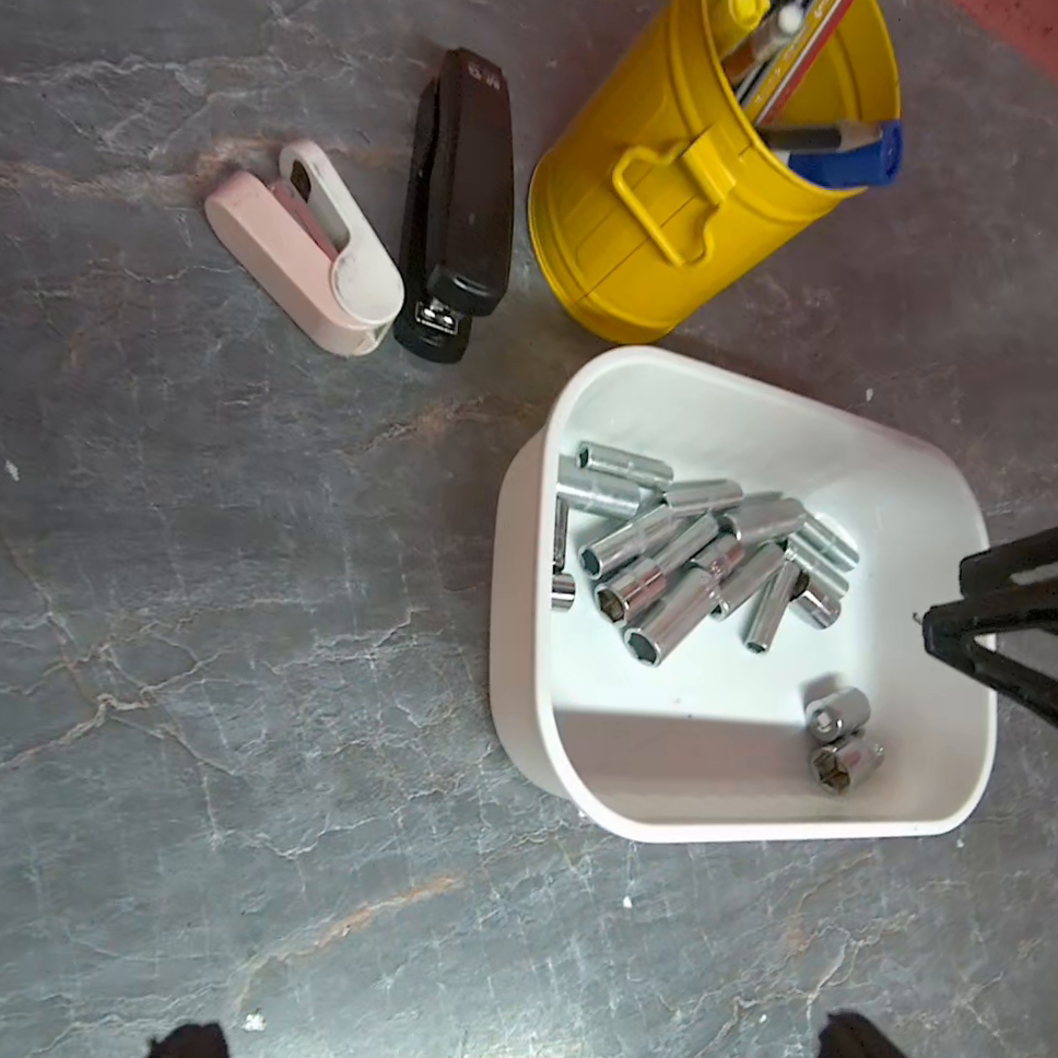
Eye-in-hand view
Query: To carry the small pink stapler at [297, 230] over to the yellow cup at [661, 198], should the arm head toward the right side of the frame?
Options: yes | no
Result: yes
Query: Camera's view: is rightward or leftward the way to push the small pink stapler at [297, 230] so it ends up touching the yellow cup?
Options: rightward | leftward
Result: rightward
